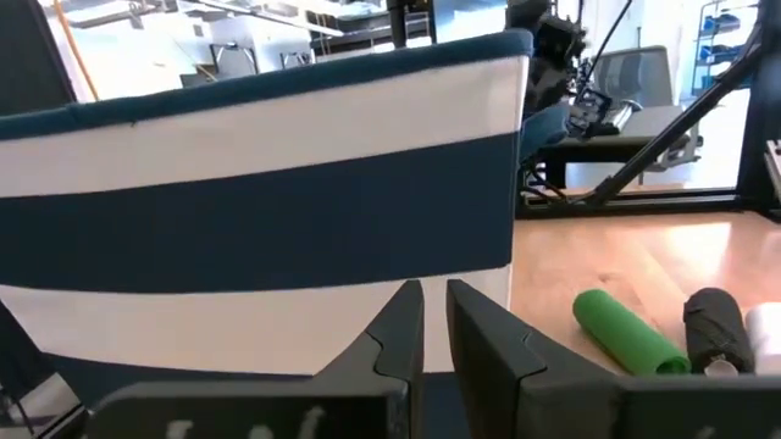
Q: Which word, right or left, makes 'the green roll at <636, 345> is not to the ___ of the gripper' true from the camera's view?
A: left
Q: Would the green roll at <636, 345> have to move leftward in the picture to reach its centre?
A: yes
Q: Suppose the arm on whichever side of the frame is closer handles the black roll at <716, 337>. Is that the left-side arm?
A: no
